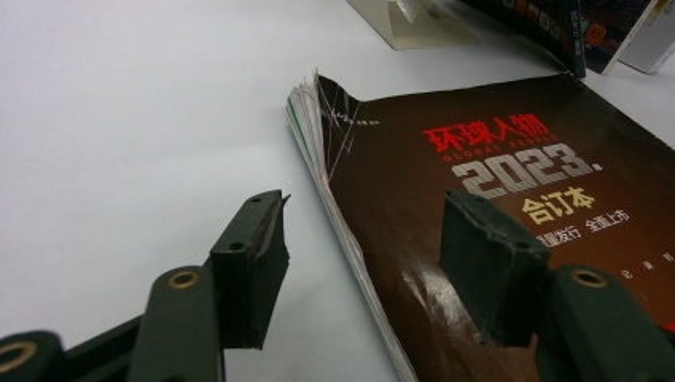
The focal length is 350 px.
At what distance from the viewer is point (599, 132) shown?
0.677ft

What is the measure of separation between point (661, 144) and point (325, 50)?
219mm

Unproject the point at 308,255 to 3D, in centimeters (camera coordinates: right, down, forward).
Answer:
(-1.1, 2.5, 13.4)

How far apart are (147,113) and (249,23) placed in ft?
0.413

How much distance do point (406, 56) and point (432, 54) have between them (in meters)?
0.023

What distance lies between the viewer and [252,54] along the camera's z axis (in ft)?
0.756

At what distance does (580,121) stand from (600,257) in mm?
106

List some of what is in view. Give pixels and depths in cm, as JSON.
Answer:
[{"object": "dark magazine", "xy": [492, 174], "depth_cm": 17.0}, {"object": "pale bookstand", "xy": [414, 24], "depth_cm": 29.4}]

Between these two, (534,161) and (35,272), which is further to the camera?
(534,161)

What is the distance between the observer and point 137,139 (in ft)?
0.539

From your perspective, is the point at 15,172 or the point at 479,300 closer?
the point at 479,300

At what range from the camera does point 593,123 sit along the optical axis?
0.698 ft

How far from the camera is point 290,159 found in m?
0.167

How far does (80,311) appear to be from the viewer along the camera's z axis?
0.110 meters

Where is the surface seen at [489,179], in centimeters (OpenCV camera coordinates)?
(7.4, -0.6, 16.8)

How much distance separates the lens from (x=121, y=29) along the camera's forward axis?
23.3 centimetres

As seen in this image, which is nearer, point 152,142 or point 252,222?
point 252,222

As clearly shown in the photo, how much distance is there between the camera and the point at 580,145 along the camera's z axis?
0.641 feet
